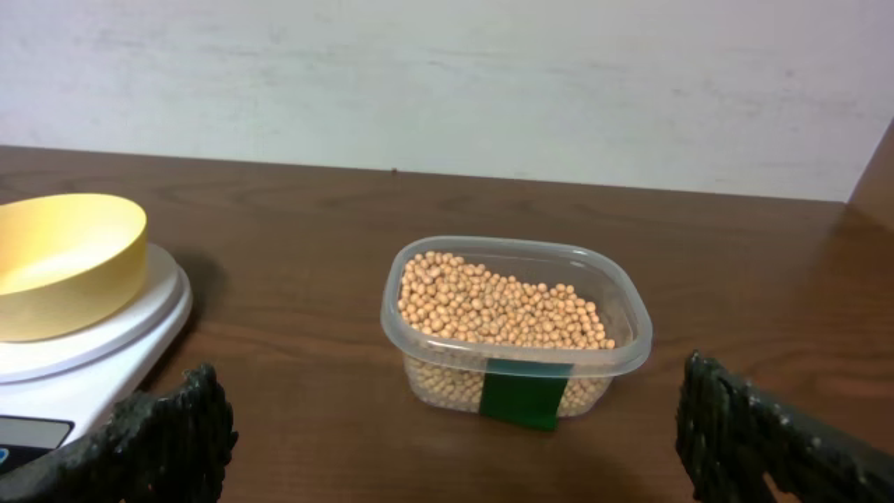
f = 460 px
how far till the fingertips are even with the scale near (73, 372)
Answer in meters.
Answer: The gripper's remaining advance to be level with the scale near (73, 372) is 0.138 meters.
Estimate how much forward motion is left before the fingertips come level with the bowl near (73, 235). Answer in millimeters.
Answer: The remaining forward travel before the fingers are even with the bowl near (73, 235) is 223 millimeters.
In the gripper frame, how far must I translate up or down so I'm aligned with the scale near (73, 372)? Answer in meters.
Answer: The up/down move of the end effector in its own frame that lines it up with the scale near (73, 372) is 0.105 meters down.
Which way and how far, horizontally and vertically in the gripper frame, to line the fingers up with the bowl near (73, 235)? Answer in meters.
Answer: Aligning the claw with the bowl near (73, 235) in gripper coordinates takes 0.266 meters left and 0.054 meters down.
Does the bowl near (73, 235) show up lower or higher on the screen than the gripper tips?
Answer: The bowl near (73, 235) is higher in the photo.
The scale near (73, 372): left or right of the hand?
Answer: The scale near (73, 372) lies to the gripper's left.
